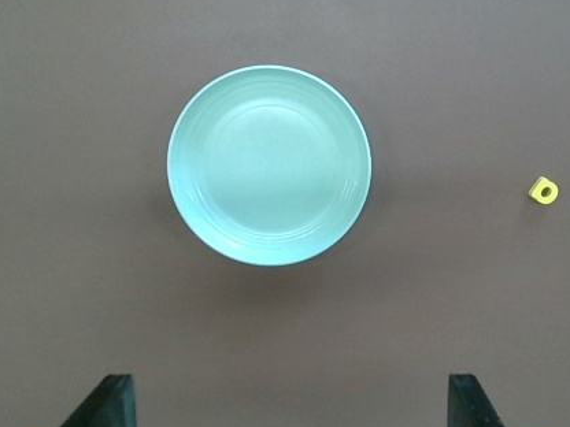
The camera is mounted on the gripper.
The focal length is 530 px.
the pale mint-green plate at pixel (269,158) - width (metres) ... 0.196
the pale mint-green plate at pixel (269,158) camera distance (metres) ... 0.534
